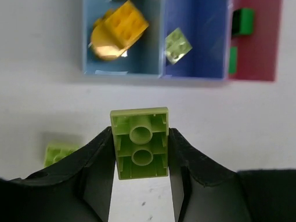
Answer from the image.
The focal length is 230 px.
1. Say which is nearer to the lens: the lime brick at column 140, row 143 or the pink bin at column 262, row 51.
the lime brick
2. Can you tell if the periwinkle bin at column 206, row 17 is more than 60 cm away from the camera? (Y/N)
N
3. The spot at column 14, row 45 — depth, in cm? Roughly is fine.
Its depth is about 24 cm.
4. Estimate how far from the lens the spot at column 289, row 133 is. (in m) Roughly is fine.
It's roughly 0.39 m from the lens.
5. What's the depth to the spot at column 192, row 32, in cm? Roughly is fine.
It's 30 cm away.
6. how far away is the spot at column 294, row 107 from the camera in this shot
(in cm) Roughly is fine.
Maybe 38 cm.
